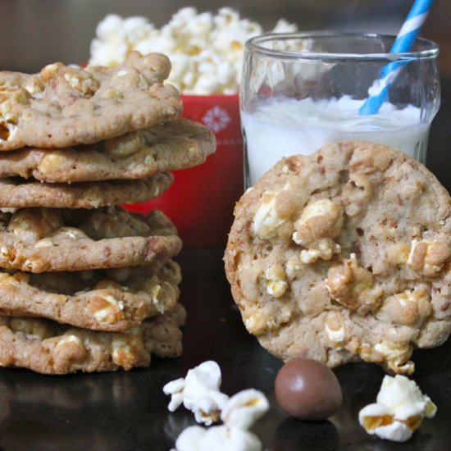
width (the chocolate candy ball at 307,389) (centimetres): 1.9
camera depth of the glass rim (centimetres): 48.2
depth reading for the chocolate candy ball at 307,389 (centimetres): 42.7
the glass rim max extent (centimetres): 7.1
